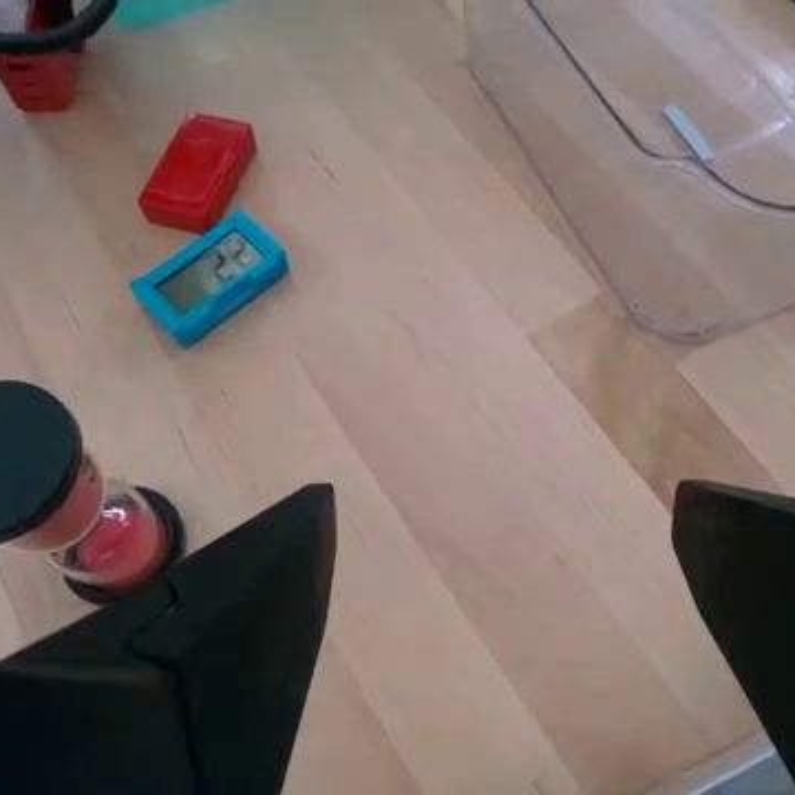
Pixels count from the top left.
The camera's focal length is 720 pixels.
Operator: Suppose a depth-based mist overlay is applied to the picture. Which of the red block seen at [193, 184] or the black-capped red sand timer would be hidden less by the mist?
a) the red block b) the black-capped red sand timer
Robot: b) the black-capped red sand timer
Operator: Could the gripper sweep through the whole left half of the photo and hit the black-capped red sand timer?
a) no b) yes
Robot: b) yes
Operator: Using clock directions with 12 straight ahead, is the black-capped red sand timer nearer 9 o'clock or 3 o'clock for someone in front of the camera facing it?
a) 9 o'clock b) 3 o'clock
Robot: b) 3 o'clock
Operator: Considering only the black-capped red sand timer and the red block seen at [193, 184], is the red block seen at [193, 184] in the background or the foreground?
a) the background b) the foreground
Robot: a) the background
